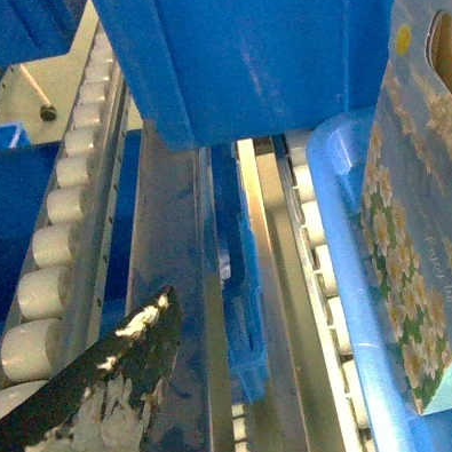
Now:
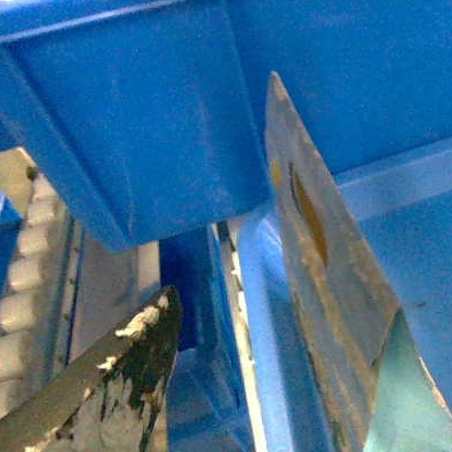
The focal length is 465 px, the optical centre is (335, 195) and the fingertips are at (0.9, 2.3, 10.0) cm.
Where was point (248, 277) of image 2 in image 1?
[321, 188]
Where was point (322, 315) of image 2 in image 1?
[447, 180]
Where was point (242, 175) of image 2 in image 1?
[302, 94]
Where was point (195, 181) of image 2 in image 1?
[259, 95]
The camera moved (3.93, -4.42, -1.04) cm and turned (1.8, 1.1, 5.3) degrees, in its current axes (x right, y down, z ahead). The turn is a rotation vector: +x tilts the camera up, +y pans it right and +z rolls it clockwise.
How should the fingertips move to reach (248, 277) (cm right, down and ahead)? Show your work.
Same point in image 1: (321, 188)
Lens distortion: small
Without the rotation = (321, 188) rotated by (-1.8, -1.1, -5.3) degrees = (312, 204)
Parallax in y = 204 - 277 = -73 px
Pixels from centre = 204 - 195 = 9 px
Depth = (focal length × move down - pixels from centre × move ahead) / parallax = (465 × (-4.42) - 9 × (-1.04)) / (-73) = (-2055.3 - (-9.36)) / (-73) = -2045.94 / (-73) = 28.0 cm
Right of the camera = (x - centre x) × depth / focal length = (248 - 335) × 28.0 / 465 = -5.2 cm
Down from the camera = (y - centre y) × depth / focal length = (277 - 195) × 28.0 / 465 = 4.9 cm
Offset = (right, down, depth) - fingertips = (-5.2, 4.9, 28.0) - (0.9, 2.3, 10.0) = (-6.1, 2.6, 18.0) cm
Would the fingertips close on that exact spot? no
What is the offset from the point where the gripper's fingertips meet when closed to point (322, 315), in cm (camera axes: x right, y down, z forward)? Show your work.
Same point in image 1: (447, 180)
Lens distortion: small
Without the rotation = (447, 180) rotated by (-1.8, -1.1, -5.3) degrees = (436, 185)
Parallax in y = 185 - 315 = -130 px
Pixels from centre = 185 - 195 = -10 px
Depth = (focal length × move down - pixels from centre × move ahead) / parallax = (465 × (-4.42) - (-10) × (-1.04)) / (-130) = (-2055.3 - 10.4) / (-130) = -2065.7 / (-130) = 15.9 cm
Right of the camera = (x - centre x) × depth / focal length = (322 - 335) × 15.9 / 465 = -0.4 cm
Down from the camera = (y - centre y) × depth / focal length = (315 - 195) × 15.9 / 465 = 4.1 cm
Offset = (right, down, depth) - fingertips = (-0.4, 4.1, 15.9) - (0.9, 2.3, 10.0) = (-1.3, 1.8, 5.9) cm
Would the fingertips close on that exact spot? no
